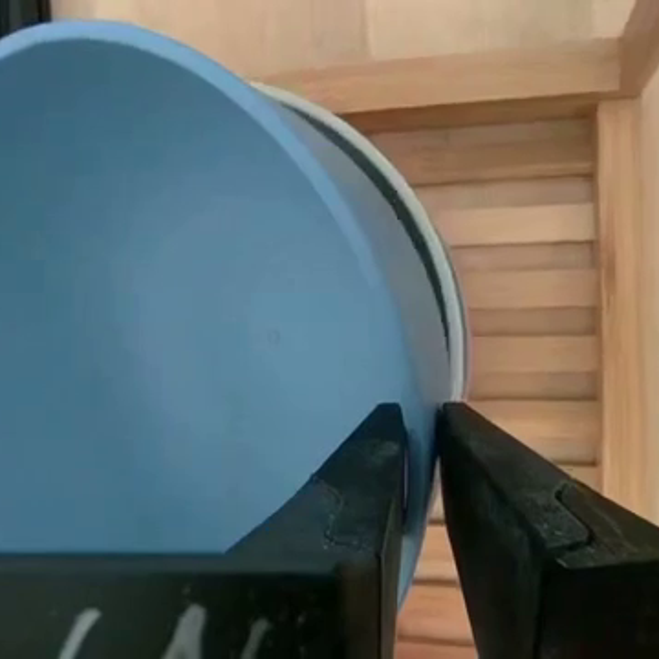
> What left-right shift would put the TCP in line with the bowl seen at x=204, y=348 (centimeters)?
6.0 left
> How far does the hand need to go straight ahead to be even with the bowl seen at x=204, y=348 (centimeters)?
6.5
